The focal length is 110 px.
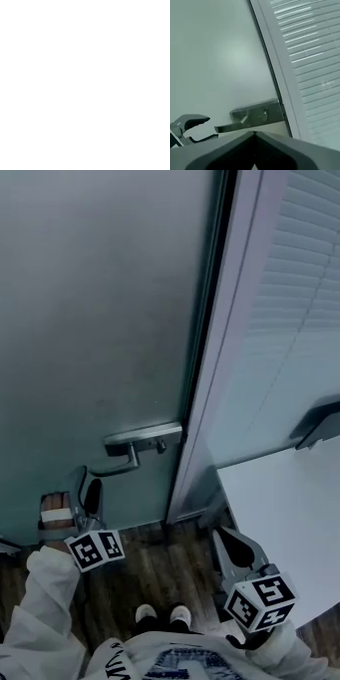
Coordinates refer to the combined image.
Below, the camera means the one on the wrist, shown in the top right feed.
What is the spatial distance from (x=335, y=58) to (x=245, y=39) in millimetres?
276

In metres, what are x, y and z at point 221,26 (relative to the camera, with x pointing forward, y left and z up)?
(0.346, 0.115, 0.200)

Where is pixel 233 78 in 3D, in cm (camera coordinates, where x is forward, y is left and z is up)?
(36.1, 7.0, 2.2)

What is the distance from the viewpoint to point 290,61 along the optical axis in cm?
29.7

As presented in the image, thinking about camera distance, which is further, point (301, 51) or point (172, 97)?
point (172, 97)

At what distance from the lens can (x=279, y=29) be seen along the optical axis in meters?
0.291

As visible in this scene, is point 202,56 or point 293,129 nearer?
point 293,129

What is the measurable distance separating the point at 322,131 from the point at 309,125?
55mm

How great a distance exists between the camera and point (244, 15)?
325mm

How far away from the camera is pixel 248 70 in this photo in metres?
0.347

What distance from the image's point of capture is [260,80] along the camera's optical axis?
0.344 meters

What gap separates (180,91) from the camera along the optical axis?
0.419m

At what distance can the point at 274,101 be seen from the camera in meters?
0.325

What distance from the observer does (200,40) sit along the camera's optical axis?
370 mm

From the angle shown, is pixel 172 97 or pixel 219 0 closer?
pixel 219 0

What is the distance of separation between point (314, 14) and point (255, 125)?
0.383 m

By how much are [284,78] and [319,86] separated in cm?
10.5
